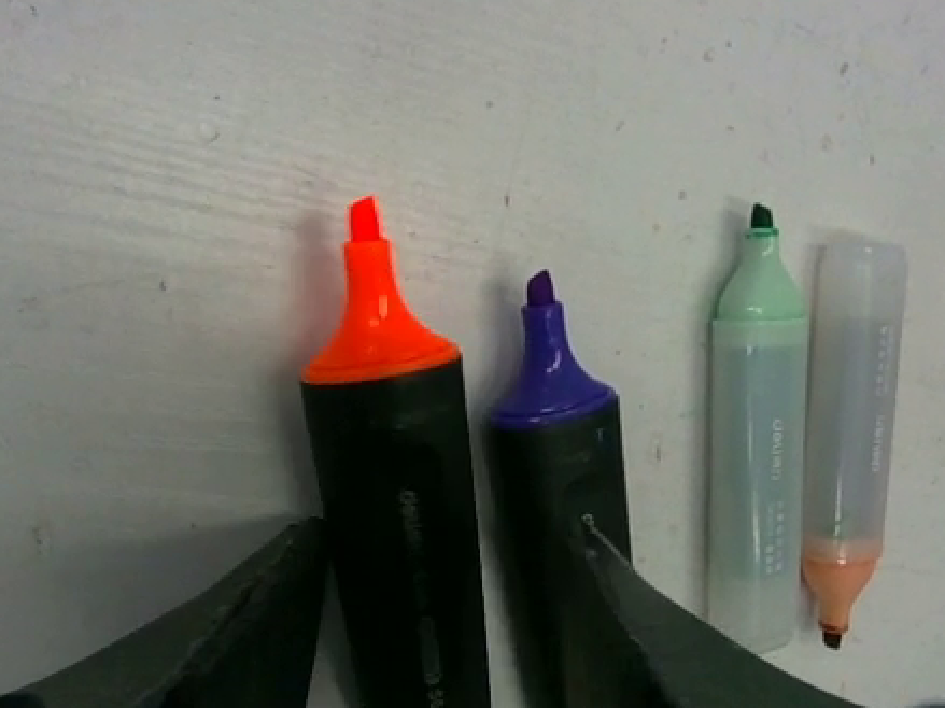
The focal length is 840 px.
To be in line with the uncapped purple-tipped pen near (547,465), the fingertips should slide 18mm right.
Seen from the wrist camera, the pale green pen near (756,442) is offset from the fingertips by 66mm right.
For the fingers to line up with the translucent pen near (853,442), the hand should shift 95mm right.
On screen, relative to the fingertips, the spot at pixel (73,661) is lower.
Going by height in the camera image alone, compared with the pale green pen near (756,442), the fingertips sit lower.
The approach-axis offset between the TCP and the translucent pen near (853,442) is 47mm.
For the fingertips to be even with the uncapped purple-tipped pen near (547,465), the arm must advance 15mm.
